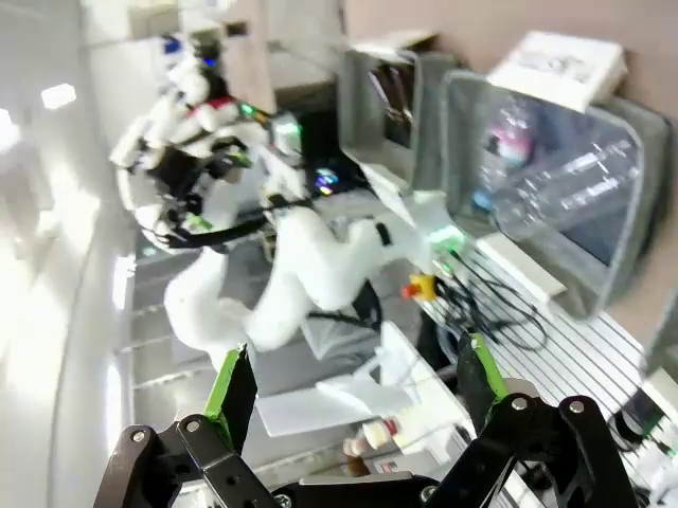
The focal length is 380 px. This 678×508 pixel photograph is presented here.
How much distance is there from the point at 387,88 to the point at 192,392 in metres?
3.036

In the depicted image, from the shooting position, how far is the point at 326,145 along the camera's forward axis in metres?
2.061

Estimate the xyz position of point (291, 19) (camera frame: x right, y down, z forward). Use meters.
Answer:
(-0.275, -1.404, 1.907)

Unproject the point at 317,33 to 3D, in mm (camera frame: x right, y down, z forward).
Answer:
(-131, -1358, 2004)

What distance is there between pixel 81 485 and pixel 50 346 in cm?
90.4

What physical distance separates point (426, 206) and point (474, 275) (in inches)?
7.50

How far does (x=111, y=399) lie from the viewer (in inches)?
102.26

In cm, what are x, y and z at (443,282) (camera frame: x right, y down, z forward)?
(26.8, 5.2, 96.5)

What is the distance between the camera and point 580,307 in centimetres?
37.5

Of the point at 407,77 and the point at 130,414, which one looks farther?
the point at 130,414

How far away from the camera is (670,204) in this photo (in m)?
0.289

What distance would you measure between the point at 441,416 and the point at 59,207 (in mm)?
3306

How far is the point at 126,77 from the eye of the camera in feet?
14.063

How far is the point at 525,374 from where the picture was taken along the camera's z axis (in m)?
0.772

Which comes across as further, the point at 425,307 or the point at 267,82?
the point at 267,82

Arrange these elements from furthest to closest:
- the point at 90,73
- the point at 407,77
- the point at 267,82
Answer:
1. the point at 90,73
2. the point at 267,82
3. the point at 407,77

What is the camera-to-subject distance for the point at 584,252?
0.413 meters

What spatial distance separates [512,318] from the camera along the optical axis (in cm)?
77.3

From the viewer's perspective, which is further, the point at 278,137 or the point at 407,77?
the point at 278,137

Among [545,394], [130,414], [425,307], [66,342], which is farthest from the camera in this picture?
[130,414]

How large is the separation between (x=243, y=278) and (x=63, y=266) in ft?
7.341

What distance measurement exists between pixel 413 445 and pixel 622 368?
2.285 ft

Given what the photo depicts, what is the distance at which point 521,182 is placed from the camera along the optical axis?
458 millimetres
